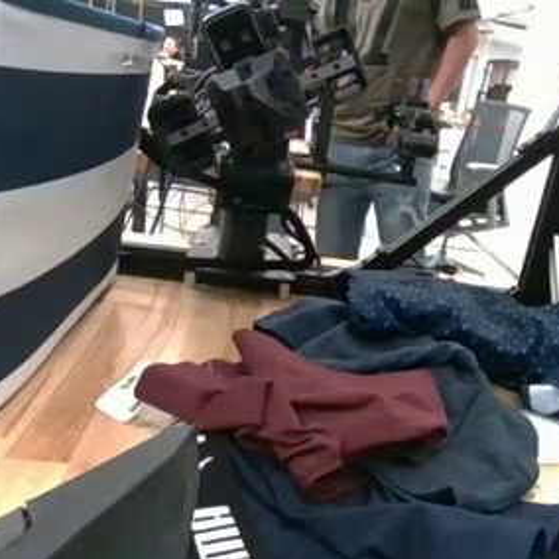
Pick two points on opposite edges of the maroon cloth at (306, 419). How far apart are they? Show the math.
Physical size ≈ 20.9 cm
Edge pixels: (140, 381), (419, 446)
Size in pixels = √((419 − 140)² + (446 − 381)²) = 286 px
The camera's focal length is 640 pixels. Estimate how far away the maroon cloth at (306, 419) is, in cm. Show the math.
Depth = focal length × physical size ÷ size in pixels = 640 × 20.9 ÷ 286 = 46.8 cm
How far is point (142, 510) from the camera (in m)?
0.08
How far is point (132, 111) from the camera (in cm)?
56.7
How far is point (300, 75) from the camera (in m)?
0.53
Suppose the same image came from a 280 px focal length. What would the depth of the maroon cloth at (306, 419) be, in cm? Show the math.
Depth = focal length × physical size ÷ size in pixels = 280 × 20.9 ÷ 286 = 20.5 cm
